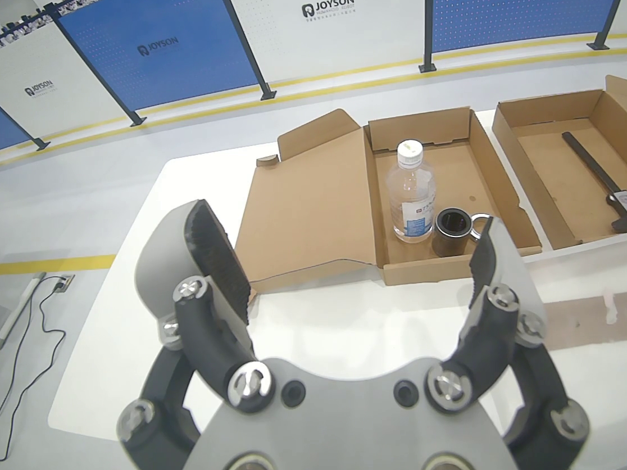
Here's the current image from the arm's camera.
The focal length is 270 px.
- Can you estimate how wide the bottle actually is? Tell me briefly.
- The bottle: about 6.1 centimeters.
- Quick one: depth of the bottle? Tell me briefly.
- That's 34.5 centimeters.
